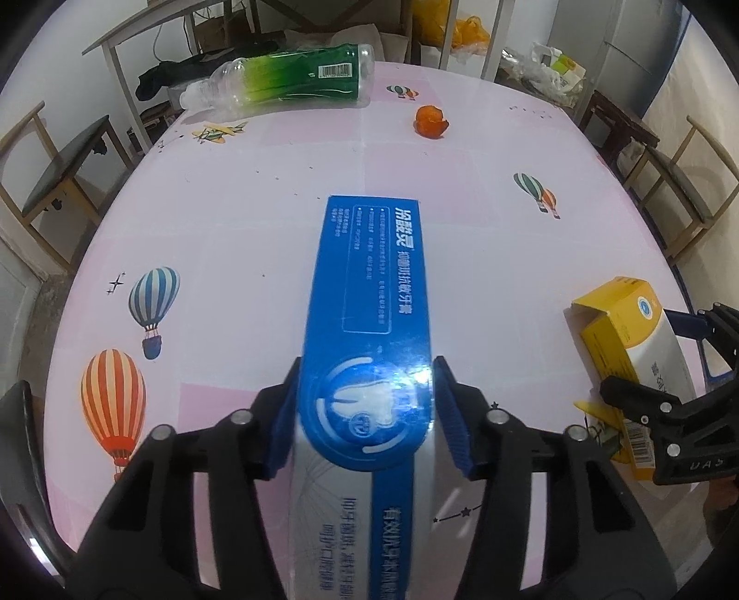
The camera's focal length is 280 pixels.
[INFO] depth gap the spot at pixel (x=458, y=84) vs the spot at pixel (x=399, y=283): 8.5 in
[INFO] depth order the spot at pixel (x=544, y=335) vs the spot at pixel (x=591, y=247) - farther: The spot at pixel (x=591, y=247)
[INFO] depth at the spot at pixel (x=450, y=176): 7.9 in
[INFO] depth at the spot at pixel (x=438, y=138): 9.1 in
